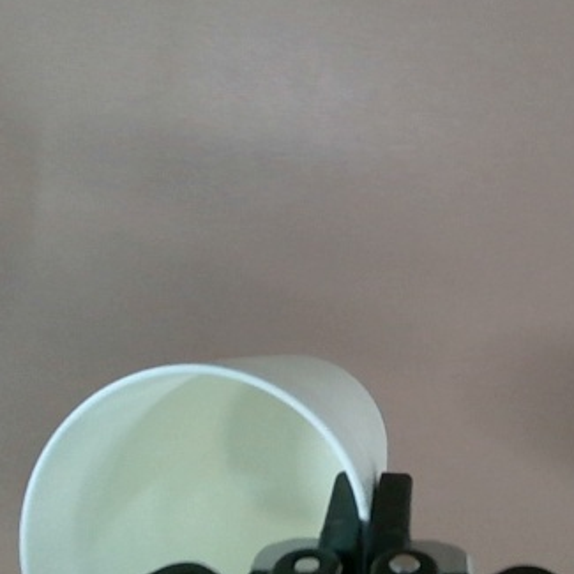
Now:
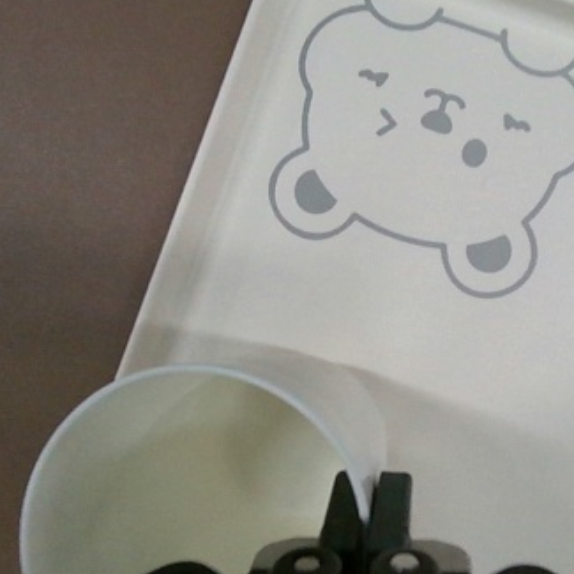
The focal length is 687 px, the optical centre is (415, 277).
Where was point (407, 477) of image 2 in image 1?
on the gripper
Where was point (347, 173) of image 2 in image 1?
out of view
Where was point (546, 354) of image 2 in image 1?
out of view
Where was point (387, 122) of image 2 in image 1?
out of view
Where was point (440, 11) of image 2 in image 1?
out of view
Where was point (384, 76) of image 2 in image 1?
out of view
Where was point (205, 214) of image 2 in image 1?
out of view
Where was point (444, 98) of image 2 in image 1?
out of view
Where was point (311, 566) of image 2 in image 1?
on the gripper
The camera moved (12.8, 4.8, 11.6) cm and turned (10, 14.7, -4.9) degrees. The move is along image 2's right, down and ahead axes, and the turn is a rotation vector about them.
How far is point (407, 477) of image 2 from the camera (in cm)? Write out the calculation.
Match in image 1: it moves with the camera, so can't triangulate
Depth: about 15.9 cm
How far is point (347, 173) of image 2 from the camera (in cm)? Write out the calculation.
Match in image 1: out of view, so can't triangulate
Depth: about 23.3 cm
